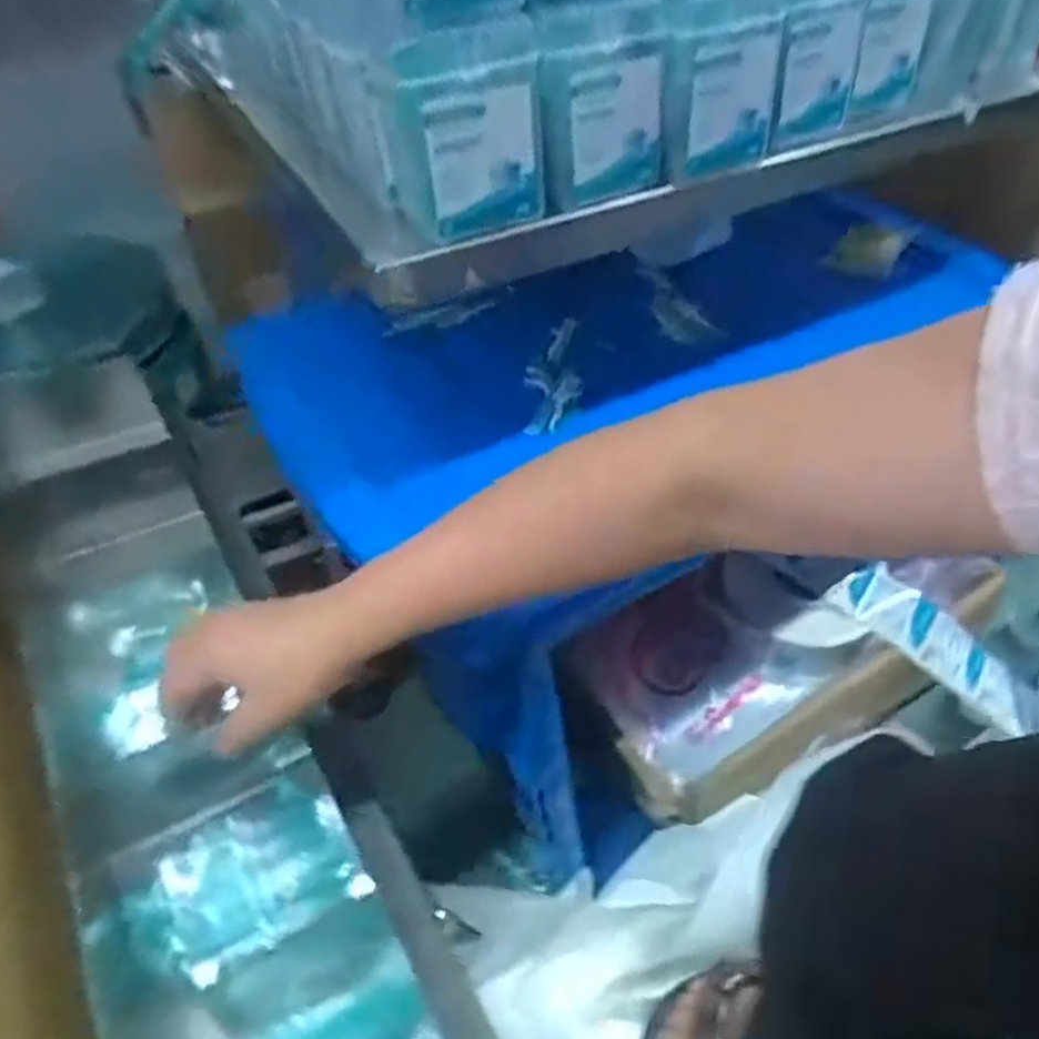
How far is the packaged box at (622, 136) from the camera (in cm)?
47.8
